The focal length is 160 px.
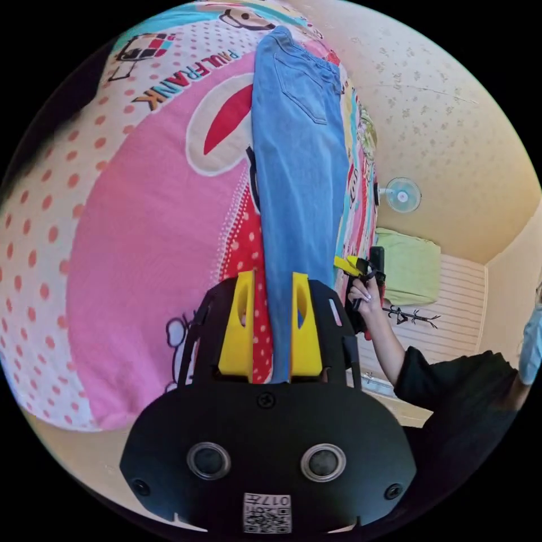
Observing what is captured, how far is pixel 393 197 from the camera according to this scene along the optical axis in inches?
46.48

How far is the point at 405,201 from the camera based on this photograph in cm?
111.7

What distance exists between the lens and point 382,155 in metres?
1.039

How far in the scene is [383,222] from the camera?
2022 mm

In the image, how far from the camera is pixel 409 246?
6.209 feet

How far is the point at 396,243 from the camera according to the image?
6.543ft

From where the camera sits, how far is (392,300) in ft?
6.673

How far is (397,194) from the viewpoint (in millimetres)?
1137

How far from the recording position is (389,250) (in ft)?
6.698
